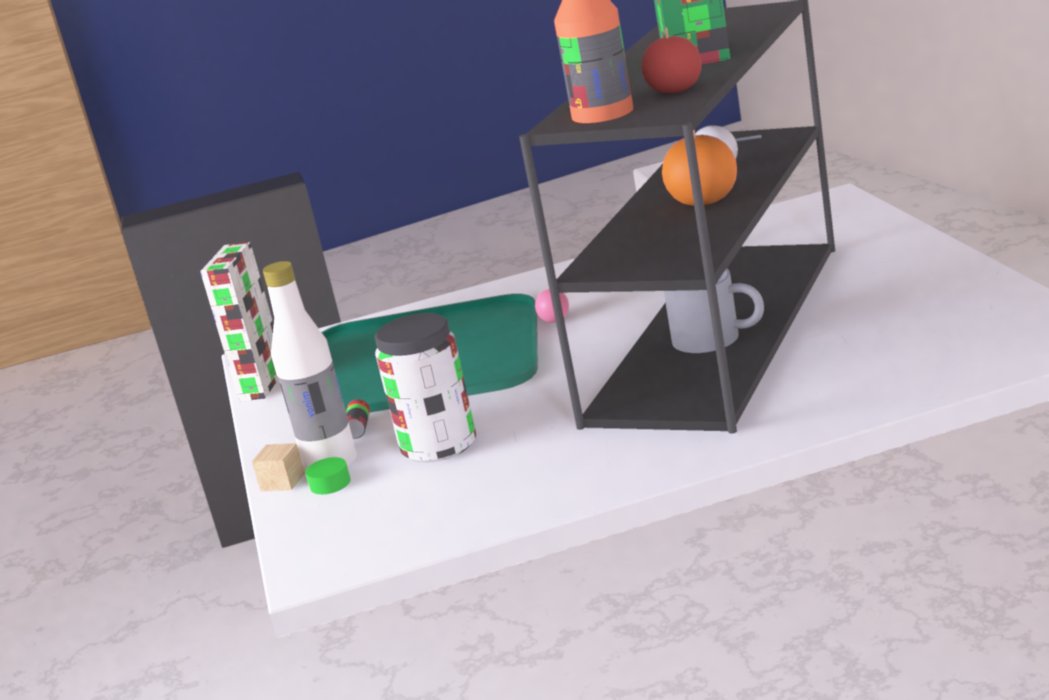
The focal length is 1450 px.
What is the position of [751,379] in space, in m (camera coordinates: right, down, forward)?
(0.245, 0.031, 1.562)

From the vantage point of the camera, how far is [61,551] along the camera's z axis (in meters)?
3.474

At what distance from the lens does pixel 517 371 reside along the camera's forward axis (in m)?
1.714

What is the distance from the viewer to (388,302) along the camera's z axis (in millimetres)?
4587

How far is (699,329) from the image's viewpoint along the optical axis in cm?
163.5

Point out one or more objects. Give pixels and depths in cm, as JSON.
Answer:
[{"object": "box", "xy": [242, 319], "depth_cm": 174.6}, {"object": "cube", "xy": [278, 467], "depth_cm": 154.3}]

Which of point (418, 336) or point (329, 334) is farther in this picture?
point (329, 334)

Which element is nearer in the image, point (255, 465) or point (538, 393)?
point (255, 465)

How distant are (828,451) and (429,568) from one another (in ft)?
1.342

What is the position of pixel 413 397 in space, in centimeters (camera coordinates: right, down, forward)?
(-11.6, 5.0, 151.4)

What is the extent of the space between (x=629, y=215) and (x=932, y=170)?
3.251 metres

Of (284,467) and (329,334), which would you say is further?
(329,334)

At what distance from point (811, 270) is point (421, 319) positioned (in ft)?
1.764

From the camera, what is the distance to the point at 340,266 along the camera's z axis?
4996mm

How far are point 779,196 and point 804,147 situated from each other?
3.107 metres

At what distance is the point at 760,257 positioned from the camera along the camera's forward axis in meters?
1.875

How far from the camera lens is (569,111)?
1478 mm

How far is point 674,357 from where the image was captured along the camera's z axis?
164.8 cm
